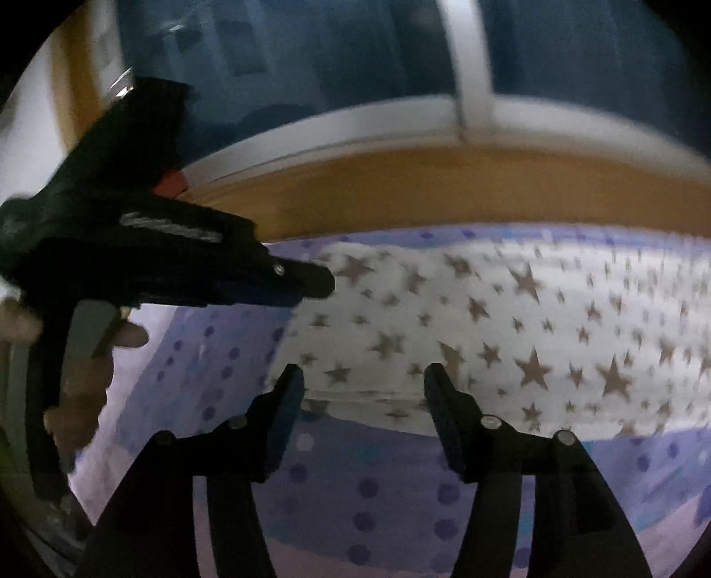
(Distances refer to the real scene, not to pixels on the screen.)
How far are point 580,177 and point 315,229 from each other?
27.2cm

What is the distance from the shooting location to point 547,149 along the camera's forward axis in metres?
0.17

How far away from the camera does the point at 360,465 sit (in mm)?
127

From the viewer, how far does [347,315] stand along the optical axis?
0.654 feet

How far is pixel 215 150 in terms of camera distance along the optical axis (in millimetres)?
407

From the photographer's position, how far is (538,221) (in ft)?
0.71

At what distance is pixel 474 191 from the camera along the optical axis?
0.697ft

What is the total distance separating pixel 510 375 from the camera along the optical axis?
0.463ft

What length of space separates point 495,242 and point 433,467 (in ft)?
0.56

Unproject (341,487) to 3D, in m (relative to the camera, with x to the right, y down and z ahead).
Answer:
(-0.011, 0.100, 0.120)

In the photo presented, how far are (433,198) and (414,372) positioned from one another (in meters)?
0.15

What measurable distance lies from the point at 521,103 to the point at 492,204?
16.4 centimetres

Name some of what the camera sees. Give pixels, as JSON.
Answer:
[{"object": "dark window", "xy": [311, 58]}]

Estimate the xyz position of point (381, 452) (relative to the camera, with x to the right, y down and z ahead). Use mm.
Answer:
(11, 83, 131)

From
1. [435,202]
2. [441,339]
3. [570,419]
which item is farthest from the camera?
[435,202]

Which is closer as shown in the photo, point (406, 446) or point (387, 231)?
point (406, 446)

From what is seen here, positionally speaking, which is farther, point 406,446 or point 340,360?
point 340,360

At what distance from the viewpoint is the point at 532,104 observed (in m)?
0.22
